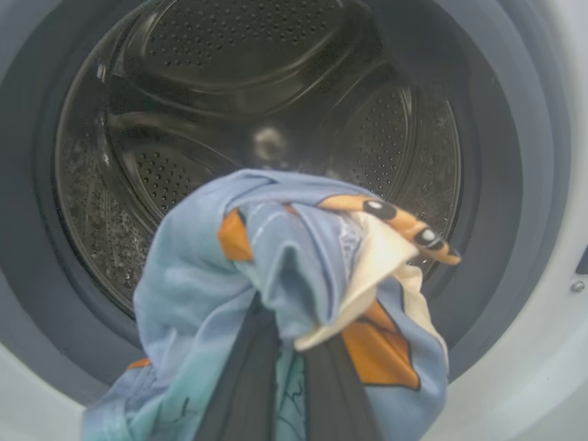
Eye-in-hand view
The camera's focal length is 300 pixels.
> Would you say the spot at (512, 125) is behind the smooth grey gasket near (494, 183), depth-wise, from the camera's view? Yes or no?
no
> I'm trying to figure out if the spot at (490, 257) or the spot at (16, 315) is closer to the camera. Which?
The spot at (16, 315).
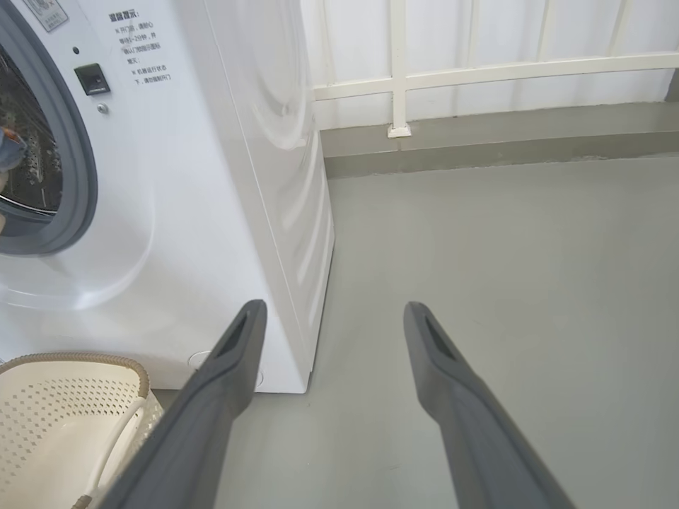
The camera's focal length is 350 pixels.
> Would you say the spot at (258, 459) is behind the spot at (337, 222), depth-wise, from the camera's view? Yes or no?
no
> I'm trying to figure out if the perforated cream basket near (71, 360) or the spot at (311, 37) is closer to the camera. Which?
The perforated cream basket near (71, 360).
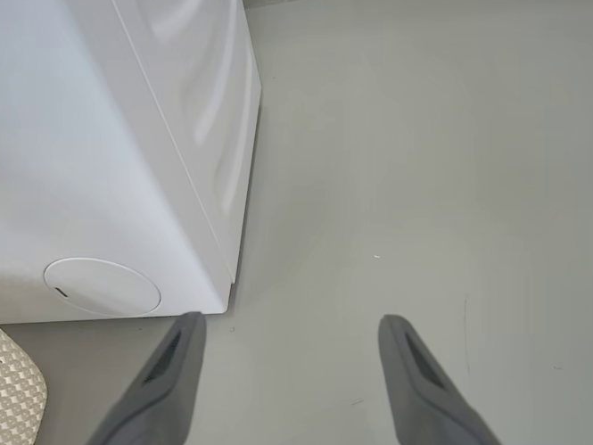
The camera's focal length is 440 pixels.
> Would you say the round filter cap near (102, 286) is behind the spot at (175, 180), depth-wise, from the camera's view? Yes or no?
yes
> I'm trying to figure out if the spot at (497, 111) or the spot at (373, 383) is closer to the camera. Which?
The spot at (373, 383).
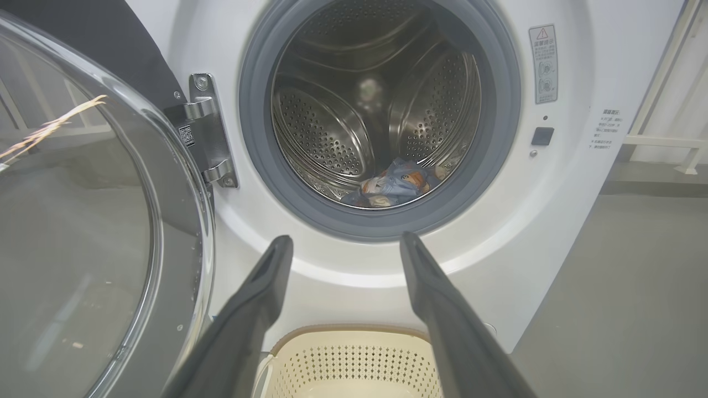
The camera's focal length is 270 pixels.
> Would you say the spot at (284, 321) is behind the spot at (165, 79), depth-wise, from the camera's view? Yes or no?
yes
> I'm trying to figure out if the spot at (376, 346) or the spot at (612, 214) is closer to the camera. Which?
The spot at (376, 346).
